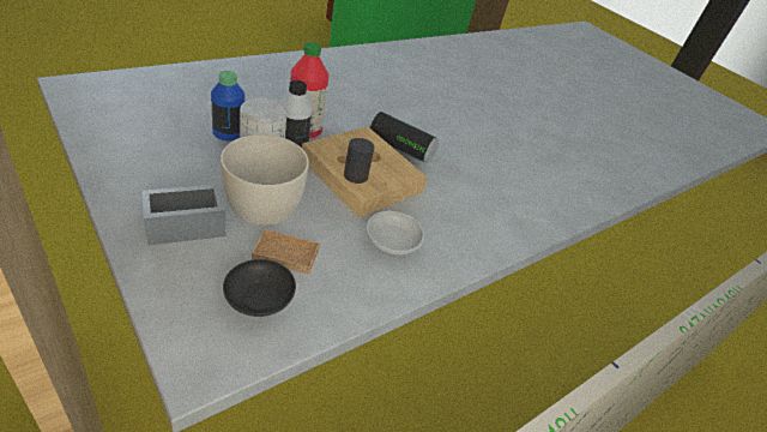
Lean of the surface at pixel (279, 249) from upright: 90°
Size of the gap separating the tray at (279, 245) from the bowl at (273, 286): 1.6 centimetres
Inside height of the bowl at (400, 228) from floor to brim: 1.8 centimetres
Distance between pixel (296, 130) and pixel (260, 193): 20.9 centimetres
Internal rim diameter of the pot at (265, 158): 12.4 centimetres
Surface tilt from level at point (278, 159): 84°
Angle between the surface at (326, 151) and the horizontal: 0°
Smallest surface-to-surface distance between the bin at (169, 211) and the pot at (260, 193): 0.6 centimetres
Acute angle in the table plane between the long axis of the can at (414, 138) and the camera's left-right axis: 31°
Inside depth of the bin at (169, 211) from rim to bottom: 4.3 centimetres
